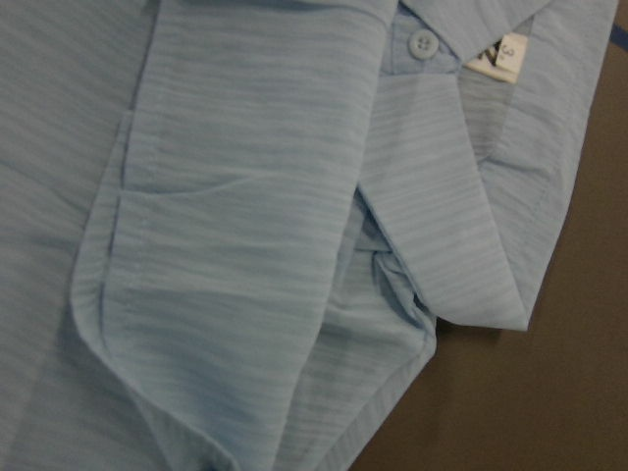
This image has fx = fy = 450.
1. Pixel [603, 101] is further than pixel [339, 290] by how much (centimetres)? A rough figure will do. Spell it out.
four centimetres
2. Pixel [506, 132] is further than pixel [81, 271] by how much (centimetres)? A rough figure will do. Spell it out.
five centimetres
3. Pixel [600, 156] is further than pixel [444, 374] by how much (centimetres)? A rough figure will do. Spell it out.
three centimetres
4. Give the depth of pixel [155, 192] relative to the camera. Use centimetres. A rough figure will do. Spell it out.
fifteen centimetres
